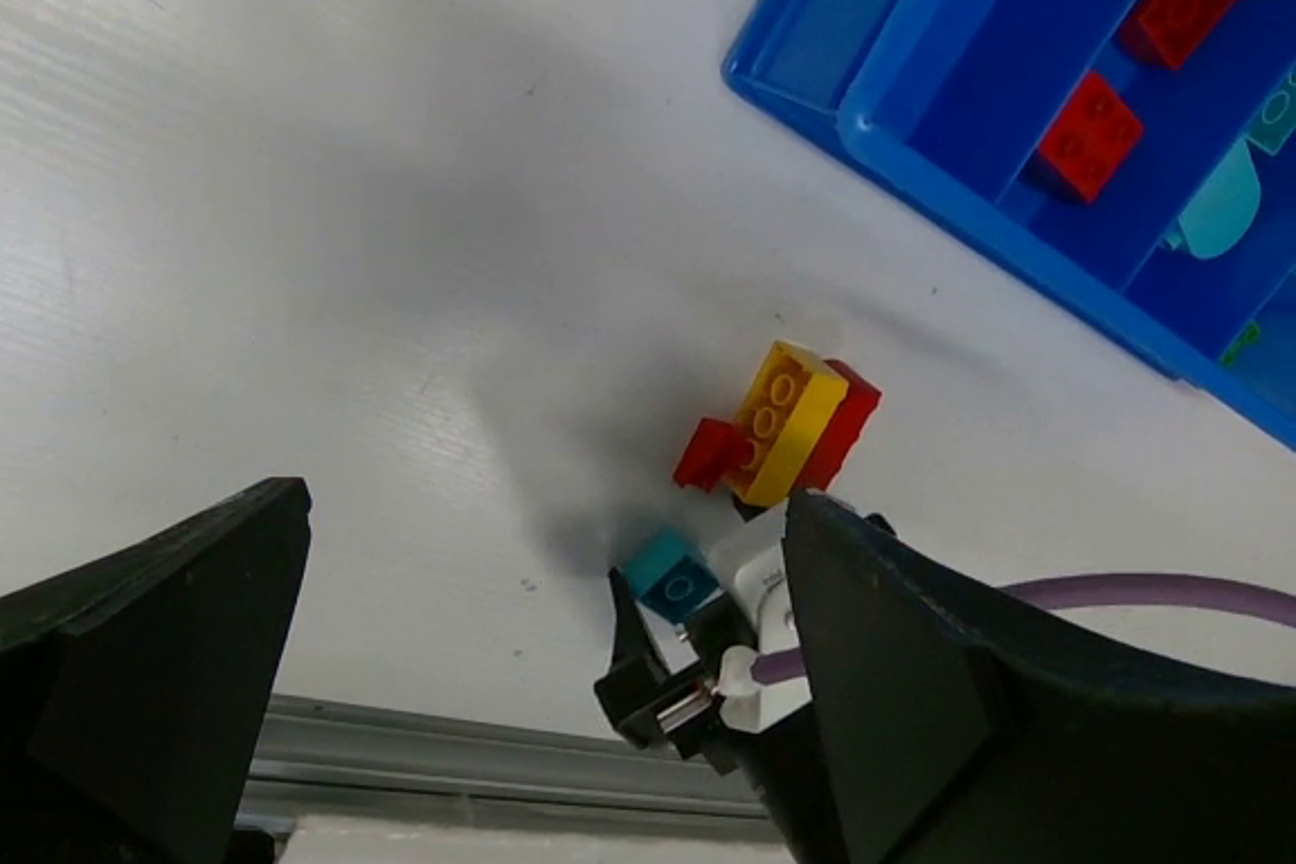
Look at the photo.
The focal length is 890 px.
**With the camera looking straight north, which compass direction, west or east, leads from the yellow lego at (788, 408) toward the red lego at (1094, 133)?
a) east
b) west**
a) east

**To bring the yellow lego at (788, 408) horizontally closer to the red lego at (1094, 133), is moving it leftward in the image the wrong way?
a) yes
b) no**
a) yes

